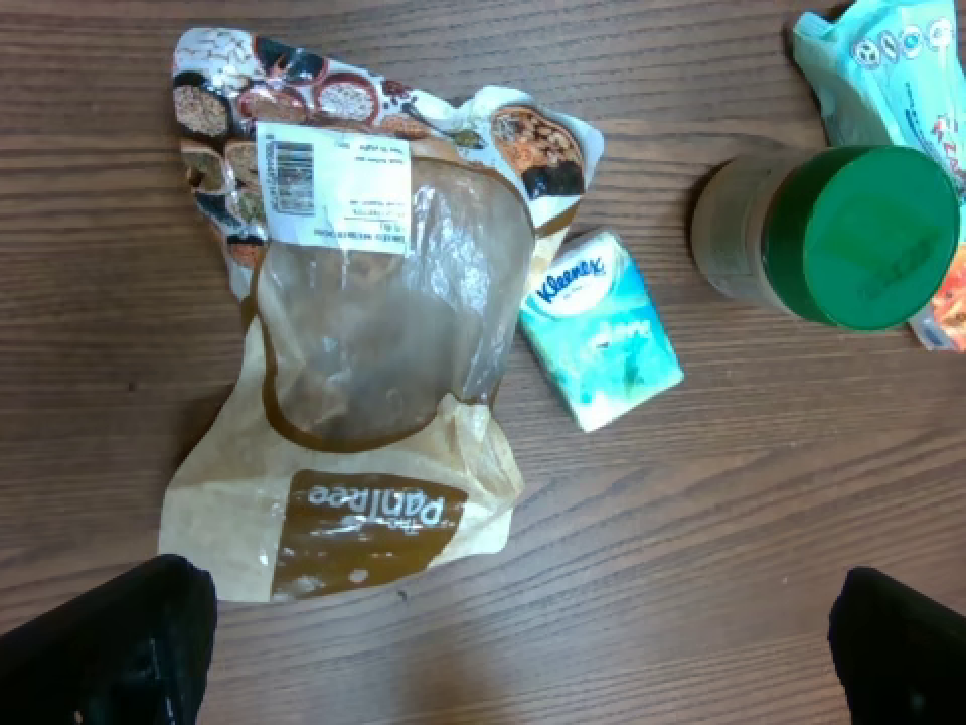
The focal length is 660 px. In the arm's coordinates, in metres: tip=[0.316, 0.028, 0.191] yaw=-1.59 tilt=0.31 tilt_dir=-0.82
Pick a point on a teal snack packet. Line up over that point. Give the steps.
Teal snack packet: pixel (880, 63)
Going straight down, the gripper lands at: (420, 353)
Error right in the image ~ 0.199 m
Error up in the image ~ 0.115 m
Image right, in the arm's axes = (cos(yaw), sin(yaw)) = (cos(-1.59), sin(-1.59)) = (-0.019, -1.000)
Image up, in the arm's axes = (-sin(yaw), cos(yaw)) = (1.000, -0.019)
Move = error right * image right + error up * image up = 0.199 * (-0.019, -1.000) + 0.115 * (1.000, -0.019) = (0.111, -0.201) m
Target = tip + move = (0.316, 0.028) + (0.111, -0.201) = (0.427, -0.173) m
Distance to move = sqrt(0.111**2 + (-0.201)**2) = 0.230 m
Lined up to begin with (within 0.02 m)? 0.230 >= 0.02, so no
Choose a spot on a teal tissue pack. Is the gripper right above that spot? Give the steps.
Teal tissue pack: pixel (588, 315)
Going straight down, the gripper lands at: (420, 353)
Error right in the image ~ 0.071 m
Error up in the image ~ 0.010 m
Image right, in the arm's axes = (cos(yaw), sin(yaw)) = (cos(-1.59), sin(-1.59)) = (-0.019, -1.000)
Image up, in the arm's axes = (-sin(yaw), cos(yaw)) = (1.000, -0.019)
Move = error right * image right + error up * image up = 0.071 * (-0.019, -1.000) + 0.010 * (1.000, -0.019) = (0.009, -0.071) m
Target = tip + move = (0.316, 0.028) + (0.009, -0.071) = (0.325, -0.043) m
Distance to move = sqrt(0.009**2 + (-0.071)**2) = 0.072 m
Lined up (within 0.02 m)? 0.072 >= 0.02, so no
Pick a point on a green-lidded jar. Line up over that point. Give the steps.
Green-lidded jar: pixel (826, 224)
Going straight down, the gripper lands at: (420, 353)
Error right in the image ~ 0.137 m
Error up in the image ~ 0.049 m
Image right, in the arm's axes = (cos(yaw), sin(yaw)) = (cos(-1.59), sin(-1.59)) = (-0.019, -1.000)
Image up, in the arm's axes = (-sin(yaw), cos(yaw)) = (1.000, -0.019)
Move = error right * image right + error up * image up = 0.137 * (-0.019, -1.000) + 0.049 * (1.000, -0.019) = (0.046, -0.138) m
Target = tip + move = (0.316, 0.028) + (0.046, -0.138) = (0.362, -0.110) m
Distance to move = sqrt(0.046**2 + (-0.138)**2) = 0.145 m
Lined up to begin with (within 0.02 m)? 0.145 >= 0.02, so no
